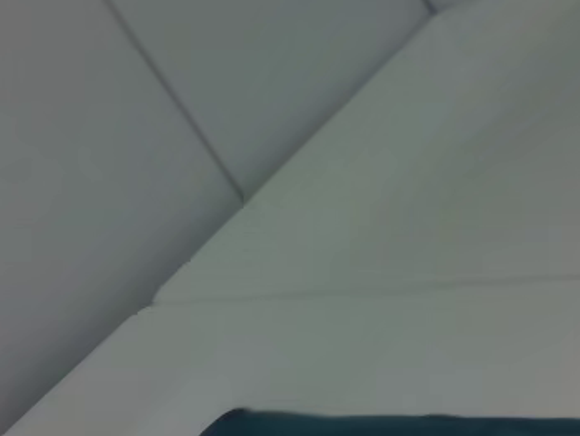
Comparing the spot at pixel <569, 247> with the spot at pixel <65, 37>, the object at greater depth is the spot at pixel <65, 37>.
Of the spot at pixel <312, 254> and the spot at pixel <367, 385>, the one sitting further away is the spot at pixel <312, 254>.
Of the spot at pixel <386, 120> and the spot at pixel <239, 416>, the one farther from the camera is the spot at pixel <386, 120>.
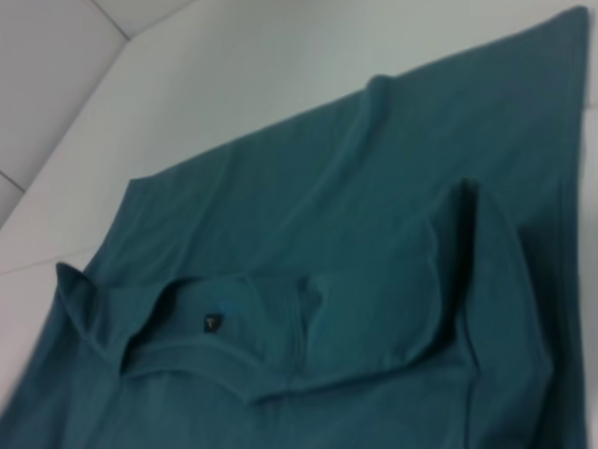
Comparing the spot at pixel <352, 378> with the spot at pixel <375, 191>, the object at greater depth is the spot at pixel <375, 191>.
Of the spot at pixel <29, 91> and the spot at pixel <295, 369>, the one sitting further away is the spot at pixel <29, 91>.
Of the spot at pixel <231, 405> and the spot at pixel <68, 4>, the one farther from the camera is the spot at pixel <68, 4>.
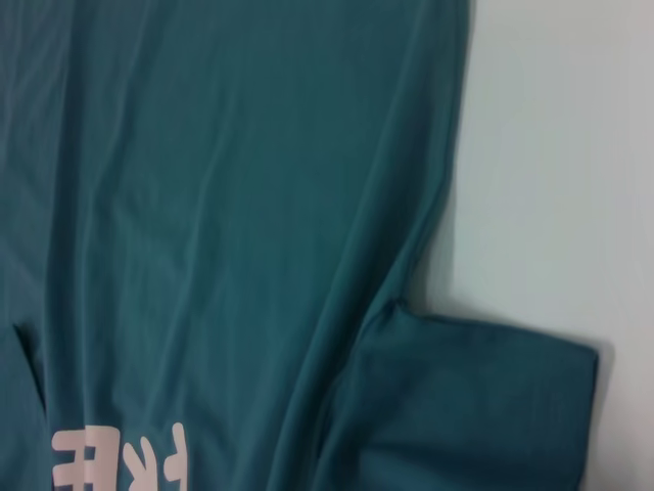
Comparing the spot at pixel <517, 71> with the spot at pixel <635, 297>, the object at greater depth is the spot at pixel <517, 71>.
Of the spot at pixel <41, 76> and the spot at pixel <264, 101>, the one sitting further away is the spot at pixel <41, 76>.
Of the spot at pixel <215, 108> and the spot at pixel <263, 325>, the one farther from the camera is the spot at pixel <215, 108>.
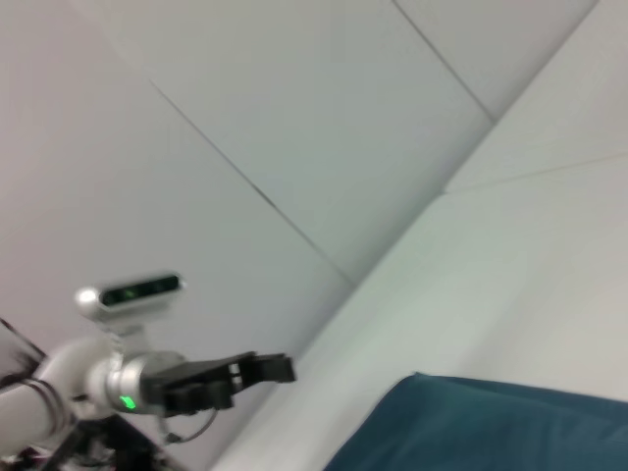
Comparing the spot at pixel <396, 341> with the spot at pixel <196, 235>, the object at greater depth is the spot at pixel <196, 235>.
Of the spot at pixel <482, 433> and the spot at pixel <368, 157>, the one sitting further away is the spot at pixel <368, 157>.
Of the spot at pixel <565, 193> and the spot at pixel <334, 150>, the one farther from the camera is the spot at pixel <334, 150>.
